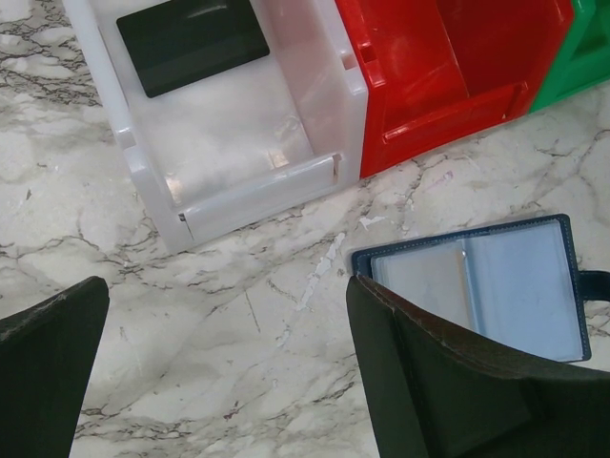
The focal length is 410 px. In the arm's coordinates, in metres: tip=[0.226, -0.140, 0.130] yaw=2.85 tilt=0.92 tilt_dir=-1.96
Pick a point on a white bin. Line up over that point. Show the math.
White bin: at (241, 191)
Where the gripper would land: (214, 271)
Error right in the image ≈ 0.013 m
Error up in the image ≈ 0.045 m
Image right, in the arm's axes = (cos(yaw), sin(yaw)) = (cos(2.85), sin(2.85)) = (-0.958, 0.287)
Image up, in the arm's axes = (-sin(yaw), cos(yaw)) = (-0.287, -0.958)
Move = error right × image right + error up × image up = 0.013 × (-0.958, 0.287) + 0.045 × (-0.287, -0.958) = (-0.025, -0.039) m
New position = tip + move = (0.226, -0.140) + (-0.025, -0.039) = (0.201, -0.179) m
Distance to move = √((-0.025)² + (-0.039)²) = 0.046 m
Lined up before the move (within 0.02 m)? 0.046 ≥ 0.02, so no
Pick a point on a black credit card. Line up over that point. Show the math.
Black credit card: at (192, 43)
Where the gripper would land: (214, 271)
Error right in the image ≈ -0.014 m
Error up in the image ≈ 0.145 m
Image right, in the arm's axes = (cos(yaw), sin(yaw)) = (cos(2.85), sin(2.85)) = (-0.958, 0.287)
Image up, in the arm's axes = (-sin(yaw), cos(yaw)) = (-0.287, -0.958)
Move = error right × image right + error up × image up = -0.014 × (-0.958, 0.287) + 0.145 × (-0.287, -0.958) = (-0.028, -0.143) m
New position = tip + move = (0.226, -0.140) + (-0.028, -0.143) = (0.198, -0.283) m
Distance to move = √((-0.028)² + (-0.143)²) = 0.146 m
Lined up before the move (within 0.02 m)? 0.146 ≥ 0.02, so no
